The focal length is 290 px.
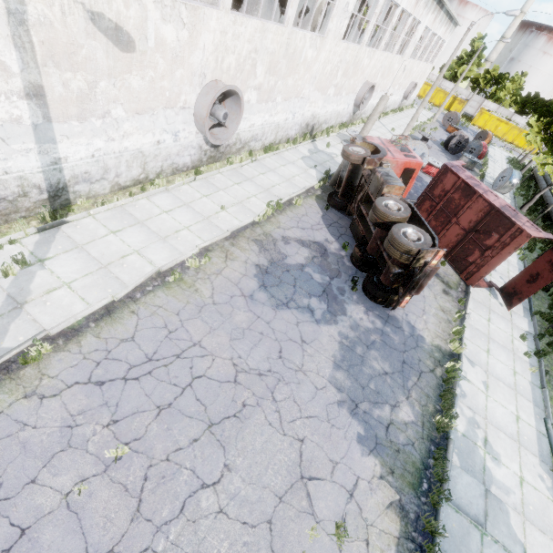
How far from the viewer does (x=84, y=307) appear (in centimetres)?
696

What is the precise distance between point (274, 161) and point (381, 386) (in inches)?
495

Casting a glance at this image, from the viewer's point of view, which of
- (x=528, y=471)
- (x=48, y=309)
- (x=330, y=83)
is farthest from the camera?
(x=330, y=83)

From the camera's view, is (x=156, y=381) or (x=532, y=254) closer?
(x=156, y=381)

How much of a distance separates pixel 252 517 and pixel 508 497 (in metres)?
6.46

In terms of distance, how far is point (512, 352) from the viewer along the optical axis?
36.5ft

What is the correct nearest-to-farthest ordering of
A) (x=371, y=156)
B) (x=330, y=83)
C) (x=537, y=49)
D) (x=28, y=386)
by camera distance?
(x=28, y=386), (x=371, y=156), (x=330, y=83), (x=537, y=49)

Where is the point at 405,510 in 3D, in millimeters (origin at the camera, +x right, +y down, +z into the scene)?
(2752, 4986, 6150)

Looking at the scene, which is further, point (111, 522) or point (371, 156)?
point (371, 156)

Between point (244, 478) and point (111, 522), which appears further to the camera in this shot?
point (244, 478)

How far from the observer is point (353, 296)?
10372 millimetres

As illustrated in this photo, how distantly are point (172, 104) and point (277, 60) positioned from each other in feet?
19.9

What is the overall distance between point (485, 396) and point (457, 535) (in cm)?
435

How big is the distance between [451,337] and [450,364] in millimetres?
1545

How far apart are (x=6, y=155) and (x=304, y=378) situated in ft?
29.8

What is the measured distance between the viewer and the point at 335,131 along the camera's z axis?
77.0 feet

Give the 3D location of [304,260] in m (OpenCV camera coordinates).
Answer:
(1.05, -0.61, 10.92)

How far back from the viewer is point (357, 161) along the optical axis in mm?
12723

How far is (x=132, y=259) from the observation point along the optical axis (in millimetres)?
8401

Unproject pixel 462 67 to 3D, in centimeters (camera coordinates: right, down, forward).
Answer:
(3534, -3967, 5622)

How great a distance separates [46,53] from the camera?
651 cm

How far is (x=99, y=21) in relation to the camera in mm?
6961

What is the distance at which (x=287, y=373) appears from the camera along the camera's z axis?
7466 mm
